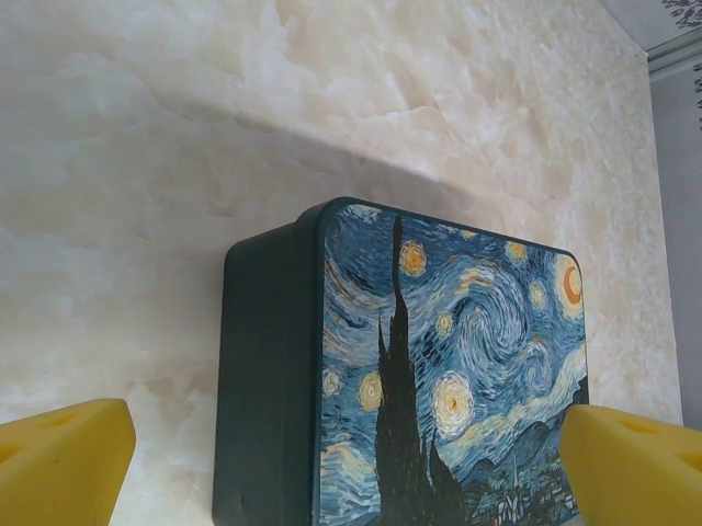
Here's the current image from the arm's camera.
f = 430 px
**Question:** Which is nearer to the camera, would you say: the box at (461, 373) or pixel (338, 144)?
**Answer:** The box at (461, 373)

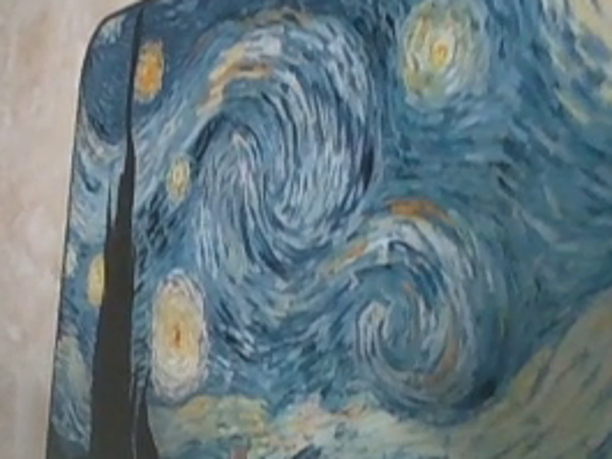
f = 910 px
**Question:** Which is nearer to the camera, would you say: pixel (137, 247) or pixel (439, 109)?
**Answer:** Pixel (439, 109)

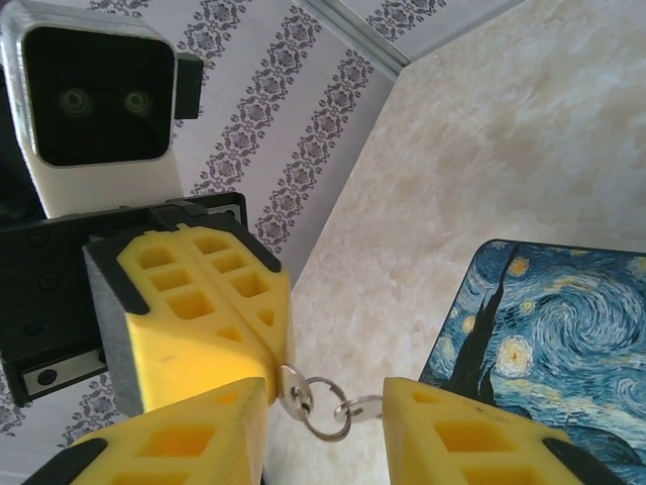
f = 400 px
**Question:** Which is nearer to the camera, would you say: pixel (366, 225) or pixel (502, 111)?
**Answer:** Pixel (502, 111)

